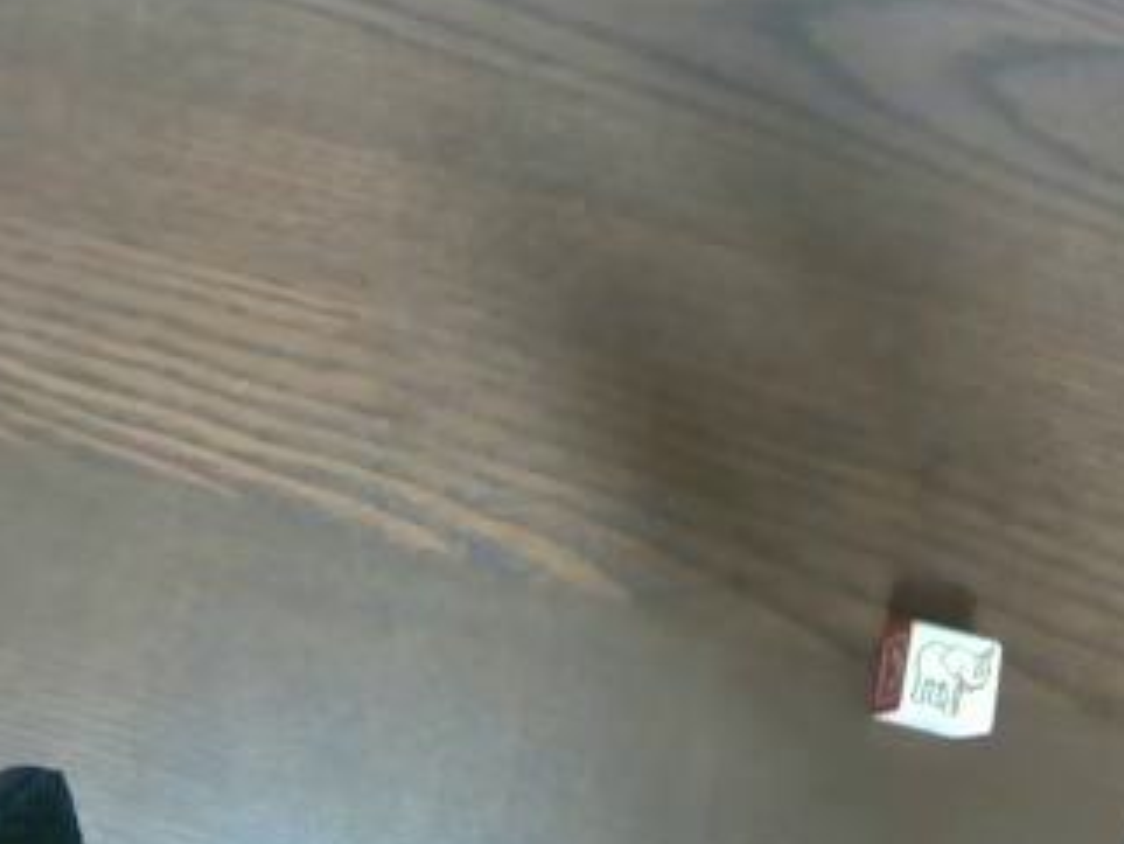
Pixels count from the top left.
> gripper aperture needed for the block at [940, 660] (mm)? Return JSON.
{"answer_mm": 37}
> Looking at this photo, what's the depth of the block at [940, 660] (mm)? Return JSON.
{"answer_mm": 363}
